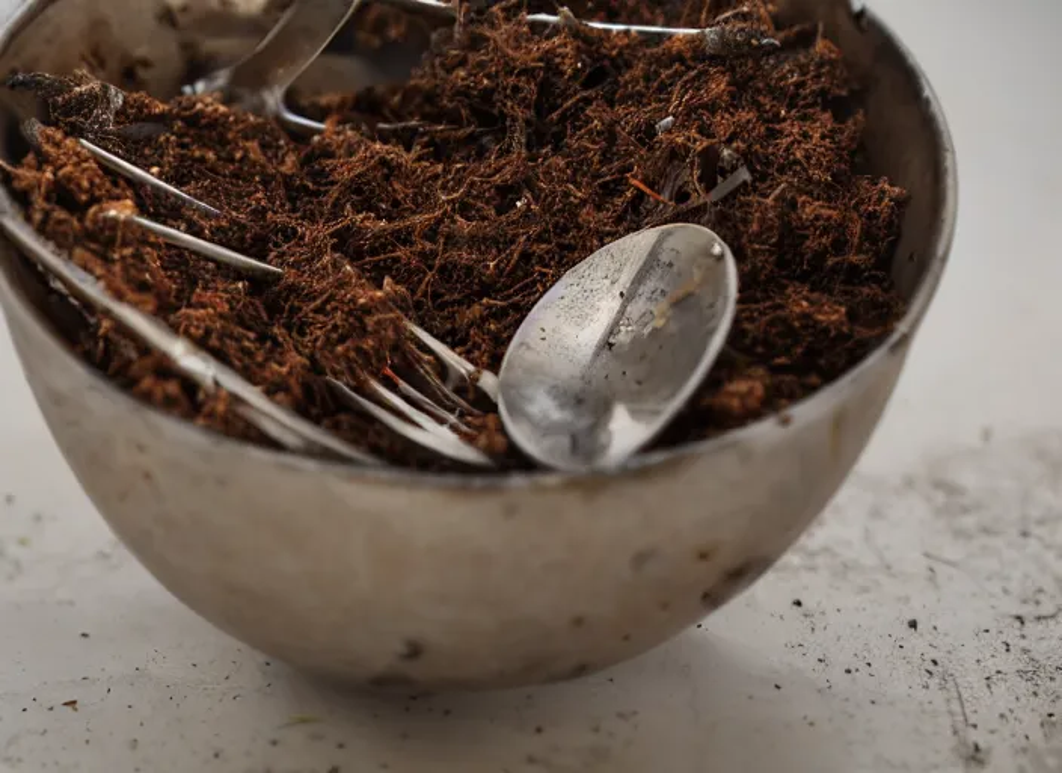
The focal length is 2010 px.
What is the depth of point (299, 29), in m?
0.459
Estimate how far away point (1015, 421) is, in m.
0.518
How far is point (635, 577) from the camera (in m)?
0.353
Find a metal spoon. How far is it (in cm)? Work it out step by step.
Position in the image: (617, 346)
Endpoints: (524, 452), (717, 237)
Size in the image = √((717 − 524)² + (452 − 237)²) = 289 px
Actual size ≈ 5.5 cm
Depth = focal length × actual size / size in the image = 2010 × 5.5 / 289 = 38.3 cm
